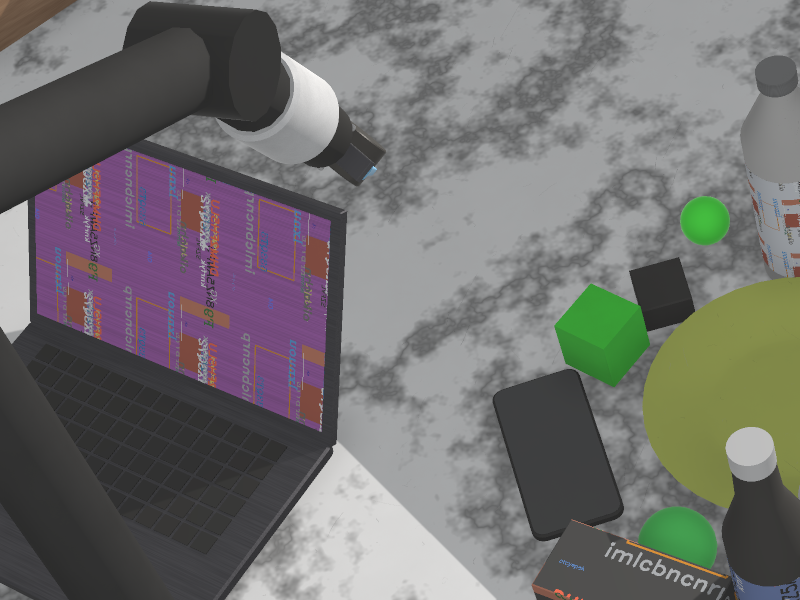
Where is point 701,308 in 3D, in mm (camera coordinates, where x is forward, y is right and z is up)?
(1779, 235, -7)

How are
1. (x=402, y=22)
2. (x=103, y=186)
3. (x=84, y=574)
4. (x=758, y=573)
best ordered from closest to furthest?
(x=84, y=574) < (x=758, y=573) < (x=103, y=186) < (x=402, y=22)

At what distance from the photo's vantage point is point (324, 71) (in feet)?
6.857

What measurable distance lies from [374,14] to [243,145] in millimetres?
186

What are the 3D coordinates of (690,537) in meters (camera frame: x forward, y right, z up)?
(1.610, 0.205, -0.168)

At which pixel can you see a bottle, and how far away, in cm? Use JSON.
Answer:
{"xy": [761, 521], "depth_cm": 146.1}

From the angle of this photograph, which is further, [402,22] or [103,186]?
[402,22]

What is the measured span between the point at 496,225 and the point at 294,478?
11.53 inches

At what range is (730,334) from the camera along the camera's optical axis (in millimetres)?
1769

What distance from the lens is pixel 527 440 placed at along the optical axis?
1755mm

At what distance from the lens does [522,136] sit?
197.6 centimetres

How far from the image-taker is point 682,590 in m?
1.556

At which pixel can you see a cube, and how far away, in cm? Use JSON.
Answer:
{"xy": [602, 335], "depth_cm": 175.1}

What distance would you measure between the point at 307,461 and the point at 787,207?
42.0 cm

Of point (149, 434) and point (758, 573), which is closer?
point (758, 573)

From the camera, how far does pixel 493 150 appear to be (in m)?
1.974

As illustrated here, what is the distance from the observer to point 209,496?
1789 mm

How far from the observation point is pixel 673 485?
1706 mm

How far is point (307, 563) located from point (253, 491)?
79mm
